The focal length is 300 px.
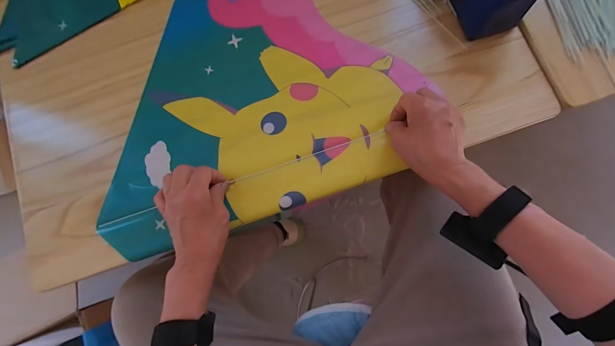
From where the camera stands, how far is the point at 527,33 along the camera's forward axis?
1.368 ft

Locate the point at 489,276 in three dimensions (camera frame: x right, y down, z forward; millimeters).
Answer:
(229, 131, 373)

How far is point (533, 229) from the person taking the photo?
0.886 ft

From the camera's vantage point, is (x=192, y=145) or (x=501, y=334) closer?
(x=501, y=334)

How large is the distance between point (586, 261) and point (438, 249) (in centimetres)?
15.4

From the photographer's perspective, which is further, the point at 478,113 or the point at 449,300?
the point at 478,113

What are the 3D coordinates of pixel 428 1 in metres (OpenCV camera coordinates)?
(0.178, -0.252, 0.437)

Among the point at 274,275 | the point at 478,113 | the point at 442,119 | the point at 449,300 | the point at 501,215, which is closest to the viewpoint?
the point at 501,215

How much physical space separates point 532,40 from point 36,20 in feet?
2.422

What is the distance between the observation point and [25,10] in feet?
1.526

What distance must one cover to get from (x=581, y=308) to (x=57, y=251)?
616 mm

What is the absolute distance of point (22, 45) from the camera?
0.465m

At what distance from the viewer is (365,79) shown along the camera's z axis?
42.9cm

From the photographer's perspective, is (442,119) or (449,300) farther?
(449,300)

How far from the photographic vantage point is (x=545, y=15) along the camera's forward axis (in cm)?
41.5

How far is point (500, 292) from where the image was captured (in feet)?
1.217

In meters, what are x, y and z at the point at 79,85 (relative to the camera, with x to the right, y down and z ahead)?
(-0.369, -0.142, 0.480)

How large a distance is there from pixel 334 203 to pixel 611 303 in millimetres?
695

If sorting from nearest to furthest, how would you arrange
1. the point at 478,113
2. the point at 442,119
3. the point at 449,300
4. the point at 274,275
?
1. the point at 442,119
2. the point at 449,300
3. the point at 478,113
4. the point at 274,275

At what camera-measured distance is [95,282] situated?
1.980ft

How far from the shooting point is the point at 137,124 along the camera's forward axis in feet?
1.456

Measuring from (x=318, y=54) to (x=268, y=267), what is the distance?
63.4cm

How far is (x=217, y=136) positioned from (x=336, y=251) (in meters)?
0.585
